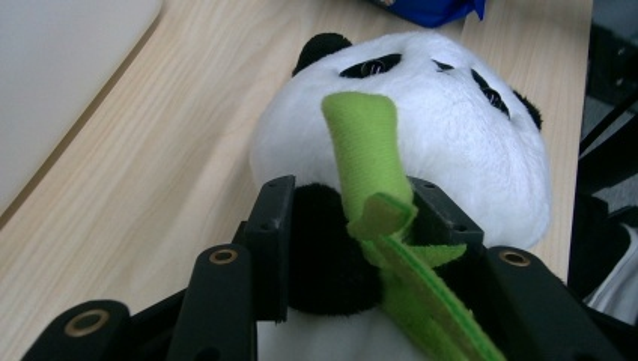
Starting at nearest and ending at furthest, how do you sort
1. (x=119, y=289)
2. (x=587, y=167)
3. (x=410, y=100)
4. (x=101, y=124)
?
(x=410, y=100)
(x=119, y=289)
(x=101, y=124)
(x=587, y=167)

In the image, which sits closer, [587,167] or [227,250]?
[227,250]

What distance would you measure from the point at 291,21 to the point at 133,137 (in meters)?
0.144

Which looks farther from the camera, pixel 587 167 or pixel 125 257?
pixel 587 167

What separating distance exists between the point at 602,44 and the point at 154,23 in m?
1.532

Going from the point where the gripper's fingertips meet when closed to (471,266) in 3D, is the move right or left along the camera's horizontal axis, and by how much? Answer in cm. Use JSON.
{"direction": "right", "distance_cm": 2.2}

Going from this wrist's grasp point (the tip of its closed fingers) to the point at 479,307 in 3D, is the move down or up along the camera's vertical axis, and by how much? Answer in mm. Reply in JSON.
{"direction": "down", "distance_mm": 19}

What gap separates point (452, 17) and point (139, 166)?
252 mm

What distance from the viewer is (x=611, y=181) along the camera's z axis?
1.415ft

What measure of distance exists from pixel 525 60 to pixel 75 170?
0.339 meters

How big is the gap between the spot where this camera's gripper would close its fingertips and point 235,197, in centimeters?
11.0

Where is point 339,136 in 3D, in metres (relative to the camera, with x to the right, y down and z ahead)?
(0.005, -0.010, 0.074)

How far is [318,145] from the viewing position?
9.4 centimetres

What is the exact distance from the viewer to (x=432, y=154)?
0.279 ft

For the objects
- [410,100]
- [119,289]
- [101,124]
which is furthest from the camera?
[101,124]

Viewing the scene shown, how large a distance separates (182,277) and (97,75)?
0.134 meters

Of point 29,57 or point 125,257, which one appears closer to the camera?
point 29,57

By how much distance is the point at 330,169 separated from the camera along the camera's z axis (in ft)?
0.294

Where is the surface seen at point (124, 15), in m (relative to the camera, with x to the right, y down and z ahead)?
(-0.120, -0.102, 0.200)

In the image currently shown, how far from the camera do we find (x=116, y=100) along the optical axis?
0.216 metres

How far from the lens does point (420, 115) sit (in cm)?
8.6

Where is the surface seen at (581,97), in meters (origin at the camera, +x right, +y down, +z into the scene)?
(0.214, -0.067, 0.262)

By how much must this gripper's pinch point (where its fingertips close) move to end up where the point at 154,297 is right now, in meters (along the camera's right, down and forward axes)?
(-0.102, 0.059, 0.068)

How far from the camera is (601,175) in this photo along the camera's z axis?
1.409 ft

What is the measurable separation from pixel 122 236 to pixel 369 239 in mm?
173

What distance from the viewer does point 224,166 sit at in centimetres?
20.9

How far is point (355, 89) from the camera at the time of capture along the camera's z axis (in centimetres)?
9.5
